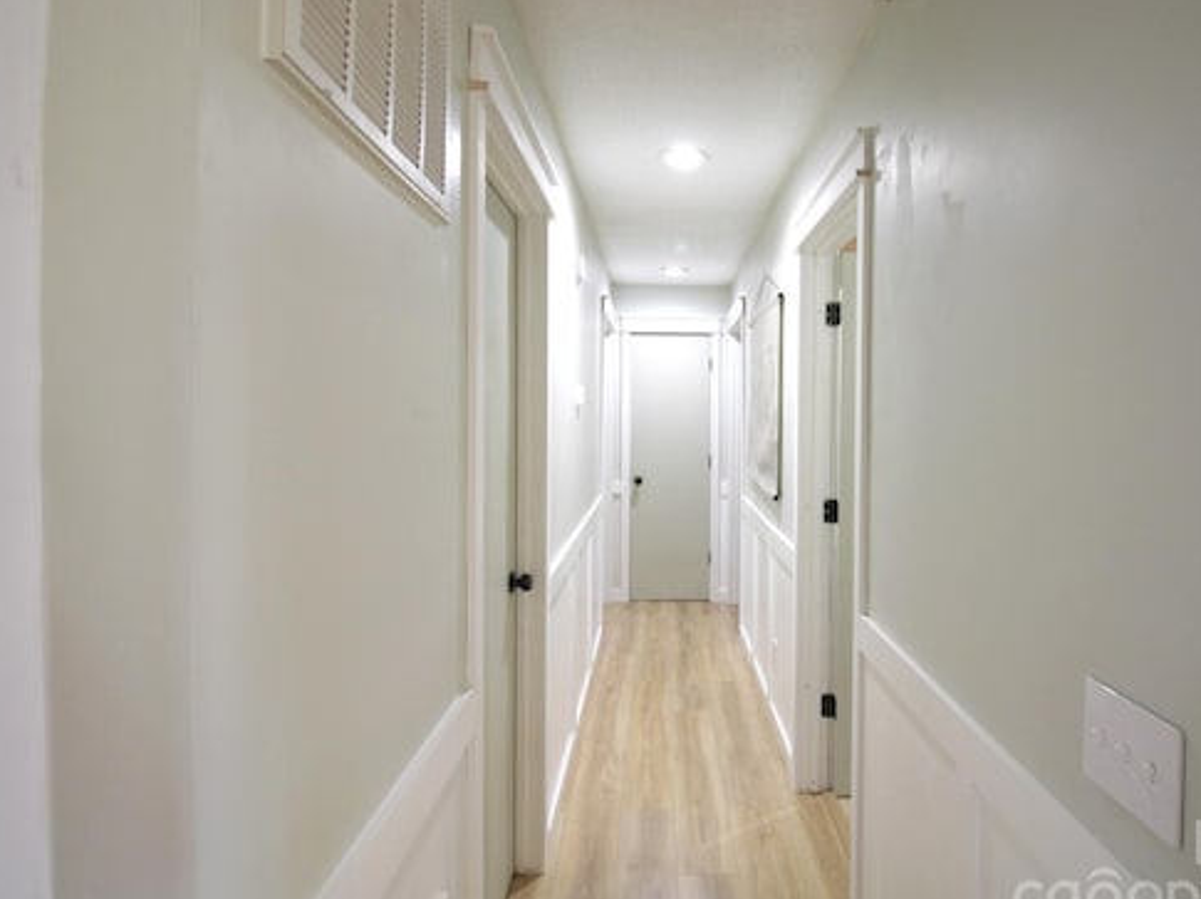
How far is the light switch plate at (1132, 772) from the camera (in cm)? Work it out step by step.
Opposite edges: (1086, 677), (1180, 846)
Physical size ≈ 21.1 cm
Apparent size = √((1180 - 1086)² + (846 - 677)²) = 193 px
Focal length ≈ 660 px
Distance from the camera = focal length · physical size / apparent size = 660 · 21.1 / 193 = 72.2 cm
